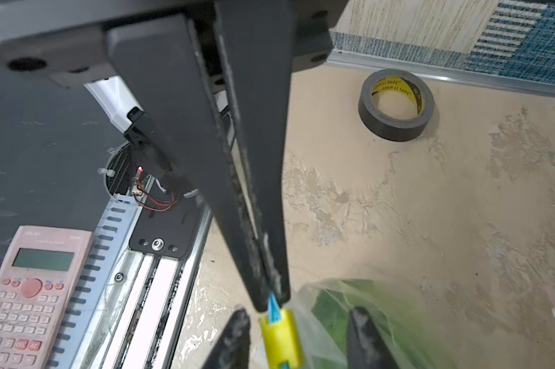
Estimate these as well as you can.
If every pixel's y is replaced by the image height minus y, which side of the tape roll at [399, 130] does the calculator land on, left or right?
left
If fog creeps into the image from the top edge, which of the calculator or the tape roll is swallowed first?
the tape roll
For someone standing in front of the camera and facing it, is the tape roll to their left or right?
left
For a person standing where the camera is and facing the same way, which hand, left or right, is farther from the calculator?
right
